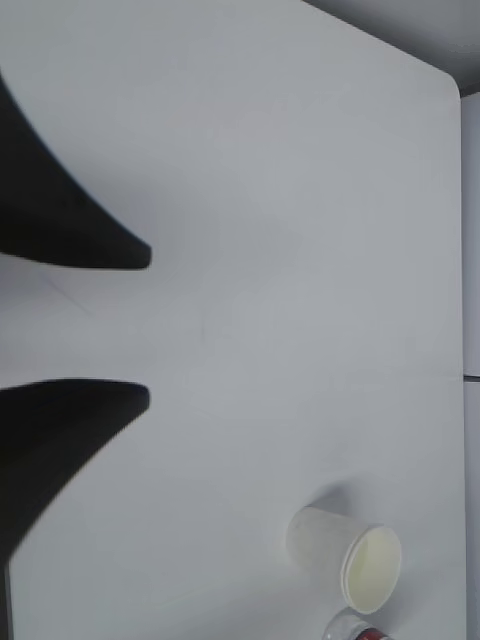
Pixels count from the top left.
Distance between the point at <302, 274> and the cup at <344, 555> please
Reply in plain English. It comes to 249 mm.
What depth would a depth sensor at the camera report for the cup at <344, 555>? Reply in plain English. Approximately 402 mm.
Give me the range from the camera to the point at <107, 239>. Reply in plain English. 94 mm from the camera.
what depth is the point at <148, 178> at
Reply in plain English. Looks like 370 mm.
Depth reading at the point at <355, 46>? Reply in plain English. 527 mm, roughly.
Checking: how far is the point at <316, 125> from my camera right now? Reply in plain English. 490 mm.
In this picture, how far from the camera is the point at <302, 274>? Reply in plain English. 480 mm, roughly.
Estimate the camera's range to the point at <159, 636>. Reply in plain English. Around 381 mm.
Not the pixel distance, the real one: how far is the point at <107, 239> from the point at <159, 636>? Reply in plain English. It comes to 389 mm.
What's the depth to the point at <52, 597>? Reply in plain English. The point at <52, 597> sits about 328 mm away.
